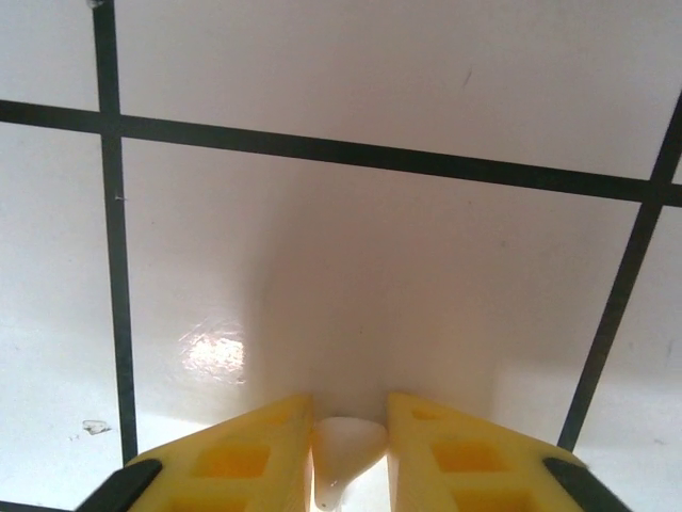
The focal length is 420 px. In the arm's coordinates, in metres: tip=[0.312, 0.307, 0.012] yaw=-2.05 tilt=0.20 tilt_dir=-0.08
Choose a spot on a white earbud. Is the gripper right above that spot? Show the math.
White earbud: pixel (343, 453)
Going straight down, the gripper lands at: (350, 415)
Error right in the image ≈ -0.001 m
Error up in the image ≈ -0.005 m
Image right, in the arm's axes = (cos(yaw), sin(yaw)) = (cos(-2.05), sin(-2.05)) = (-0.461, -0.887)
Image up, in the arm's axes = (-sin(yaw), cos(yaw)) = (0.887, -0.461)
Move = error right · image right + error up · image up = -0.001 · (-0.461, -0.887) + (-0.005) · (0.887, -0.461) = (-0.004, 0.003) m
Goal = tip + move = (0.312, 0.307) + (-0.004, 0.003) = (0.308, 0.310) m
Length of the move = √((-0.004)² + 0.003²) = 0.005 m
Lined up (within 0.02 m)? 0.005 < 0.02, so yes
